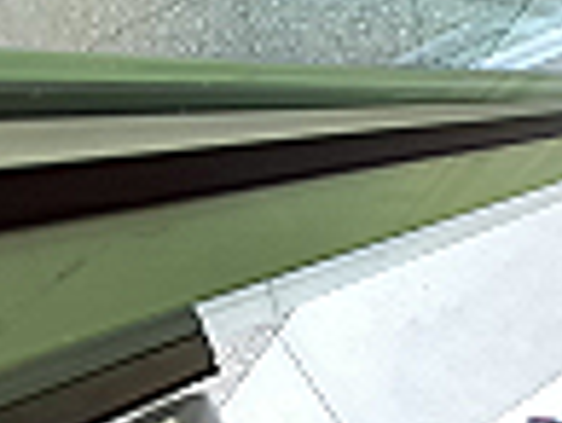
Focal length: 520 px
**What's the distance between the surface at (524, 327) and the surface at (483, 310)?
[A] 742 millimeters [B] 354 millimeters [C] 169 millimeters [D] 81 millimeters**
[D] 81 millimeters

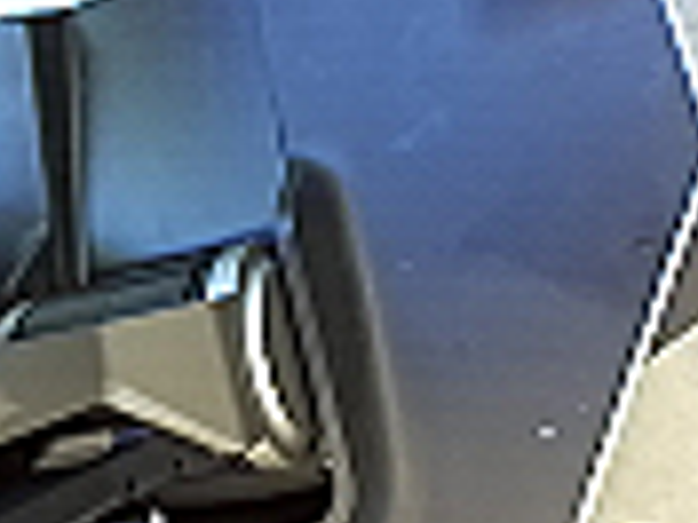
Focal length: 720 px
**What's the distance between the surface at (582, 281) and the surface at (210, 217)?
[A] 228 millimeters [B] 501 millimeters**
[A] 228 millimeters

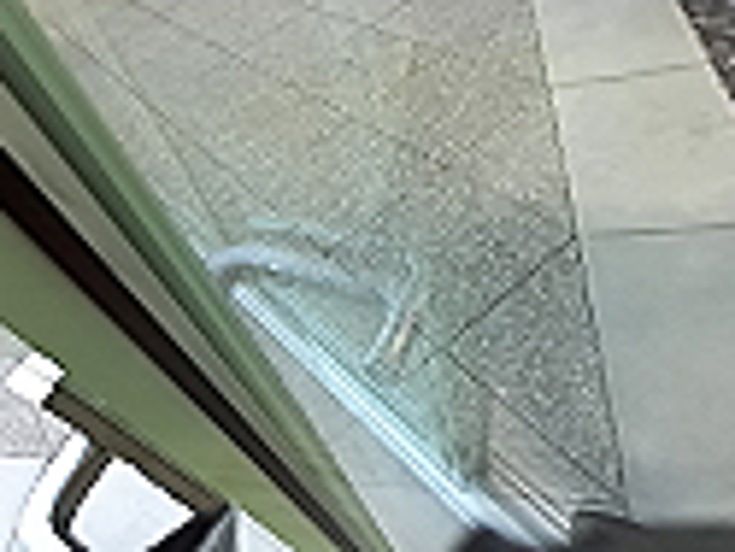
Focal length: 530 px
**What's the distance between the surface at (144, 184) and the surface at (679, 455)?
[A] 240 millimeters [B] 1129 millimeters [C] 520 millimeters [D] 110 millimeters**
[B] 1129 millimeters

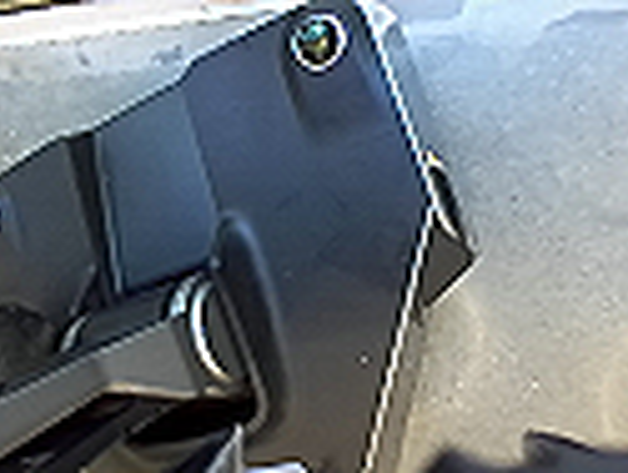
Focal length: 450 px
**What's the distance between the surface at (102, 324) and the surface at (349, 67)?
[A] 369 millimeters [B] 621 millimeters [C] 1046 millimeters [D] 1759 millimeters**
[A] 369 millimeters

